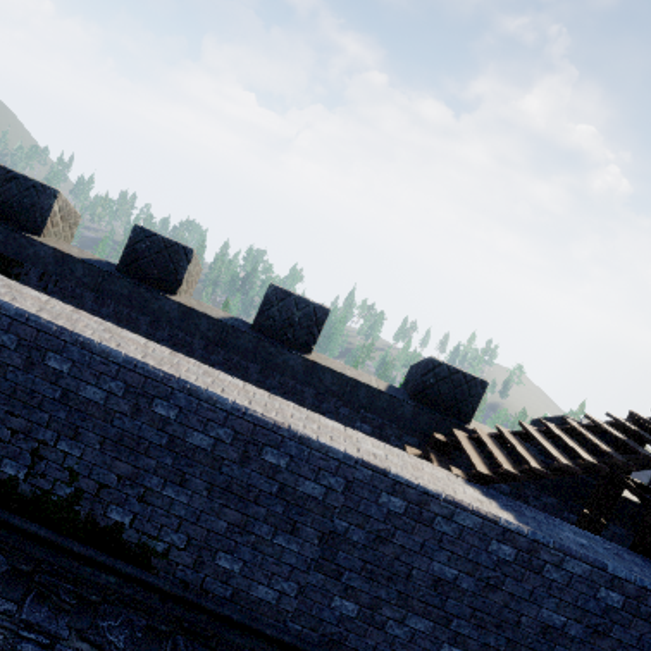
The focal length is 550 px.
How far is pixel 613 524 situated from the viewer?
37.7 feet

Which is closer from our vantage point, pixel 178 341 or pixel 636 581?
pixel 636 581

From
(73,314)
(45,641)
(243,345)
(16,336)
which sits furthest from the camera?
(243,345)

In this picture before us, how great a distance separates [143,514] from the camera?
735cm

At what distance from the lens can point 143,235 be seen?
1107 cm

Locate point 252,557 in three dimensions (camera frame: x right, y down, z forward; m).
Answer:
(-0.94, 2.92, 7.40)

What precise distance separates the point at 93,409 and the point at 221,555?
2482 millimetres

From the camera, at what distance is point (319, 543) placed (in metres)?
7.35

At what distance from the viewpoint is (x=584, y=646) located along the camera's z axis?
7.51 meters

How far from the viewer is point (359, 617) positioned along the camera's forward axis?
7.51 metres

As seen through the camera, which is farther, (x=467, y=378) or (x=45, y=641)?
(x=467, y=378)

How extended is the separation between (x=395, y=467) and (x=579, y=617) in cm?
301

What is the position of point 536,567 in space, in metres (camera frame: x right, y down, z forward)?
(2.69, 3.04, 7.36)

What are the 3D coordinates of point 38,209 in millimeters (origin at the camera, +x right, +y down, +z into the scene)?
(-5820, -2390, 11027)

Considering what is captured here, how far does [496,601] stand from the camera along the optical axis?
745 centimetres

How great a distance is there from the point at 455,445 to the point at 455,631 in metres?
2.92

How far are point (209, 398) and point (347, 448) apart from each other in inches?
73.7

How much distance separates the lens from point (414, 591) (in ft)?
24.4

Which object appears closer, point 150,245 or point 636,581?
point 636,581

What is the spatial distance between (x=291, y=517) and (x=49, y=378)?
140 inches

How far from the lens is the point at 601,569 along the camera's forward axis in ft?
24.1

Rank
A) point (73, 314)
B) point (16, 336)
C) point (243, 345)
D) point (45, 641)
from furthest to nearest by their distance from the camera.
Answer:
point (243, 345) > point (45, 641) > point (73, 314) > point (16, 336)

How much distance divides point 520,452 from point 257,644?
4.57 m
